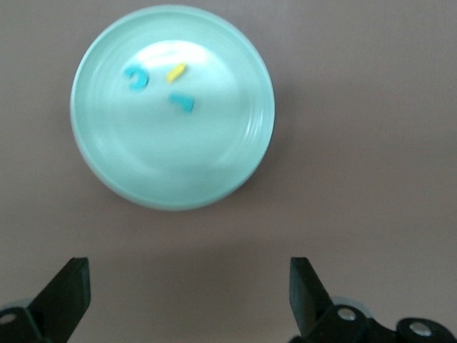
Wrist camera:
[request] Width across the plate located at (173, 95), please. Report lengths in cm. Tell me briefly.
[reply] The real width of the plate located at (173, 95) is roughly 19.7 cm.
[request] The plate located at (173, 95) is how far from the camera? Report lengths in cm. Tell me briefly.
[reply] Measured from the camera, the plate located at (173, 95) is 34.4 cm away.
